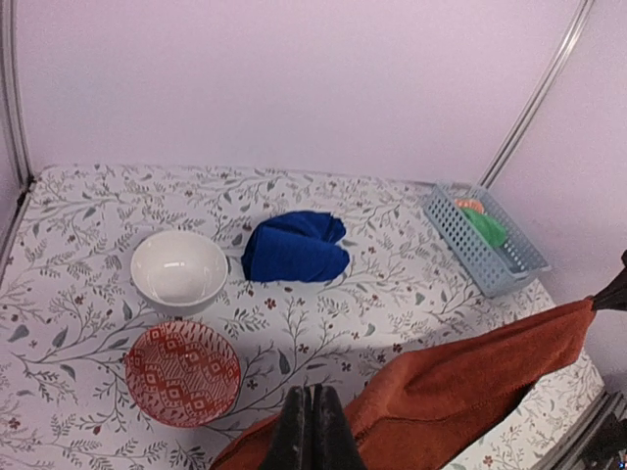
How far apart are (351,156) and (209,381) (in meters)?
0.56

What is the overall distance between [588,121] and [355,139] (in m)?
0.63

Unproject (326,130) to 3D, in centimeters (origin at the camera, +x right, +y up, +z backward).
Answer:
(3.3, 20.6, -66.7)

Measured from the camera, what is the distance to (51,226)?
1.351 ft

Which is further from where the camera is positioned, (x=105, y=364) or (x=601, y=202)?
(x=601, y=202)

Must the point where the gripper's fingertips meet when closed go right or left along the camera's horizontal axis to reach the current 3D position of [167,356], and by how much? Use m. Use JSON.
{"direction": "left", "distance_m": 0.161}

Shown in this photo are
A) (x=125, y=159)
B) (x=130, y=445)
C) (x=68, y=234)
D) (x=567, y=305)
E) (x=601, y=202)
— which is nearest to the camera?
(x=130, y=445)

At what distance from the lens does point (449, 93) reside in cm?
68.2

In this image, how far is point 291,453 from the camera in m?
0.06

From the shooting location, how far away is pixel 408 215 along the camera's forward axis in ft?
2.40

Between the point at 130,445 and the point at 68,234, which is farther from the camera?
the point at 68,234

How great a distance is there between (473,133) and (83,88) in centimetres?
89.0

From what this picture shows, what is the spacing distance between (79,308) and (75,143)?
12.94 inches

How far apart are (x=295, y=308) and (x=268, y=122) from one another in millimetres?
356

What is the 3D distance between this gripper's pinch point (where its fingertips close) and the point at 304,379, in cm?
32.1

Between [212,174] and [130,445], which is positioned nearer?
[130,445]

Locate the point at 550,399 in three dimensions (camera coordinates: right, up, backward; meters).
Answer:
(0.445, -0.313, -0.456)

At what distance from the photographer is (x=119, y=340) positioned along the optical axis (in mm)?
341

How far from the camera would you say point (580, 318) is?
329 millimetres

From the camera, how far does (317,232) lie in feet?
1.73

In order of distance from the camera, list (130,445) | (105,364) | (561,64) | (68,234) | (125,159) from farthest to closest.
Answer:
(561,64)
(125,159)
(68,234)
(105,364)
(130,445)

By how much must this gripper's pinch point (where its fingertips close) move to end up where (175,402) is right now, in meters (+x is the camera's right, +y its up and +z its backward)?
(-0.144, -0.132, -0.211)

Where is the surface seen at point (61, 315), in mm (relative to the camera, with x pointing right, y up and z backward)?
(-312, -107, -329)

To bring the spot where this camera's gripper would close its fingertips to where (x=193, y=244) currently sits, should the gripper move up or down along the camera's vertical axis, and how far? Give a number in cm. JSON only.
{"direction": "up", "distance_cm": 3.4}

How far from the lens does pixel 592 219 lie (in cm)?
63.5

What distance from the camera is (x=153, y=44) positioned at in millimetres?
432

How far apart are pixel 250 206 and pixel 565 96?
867mm
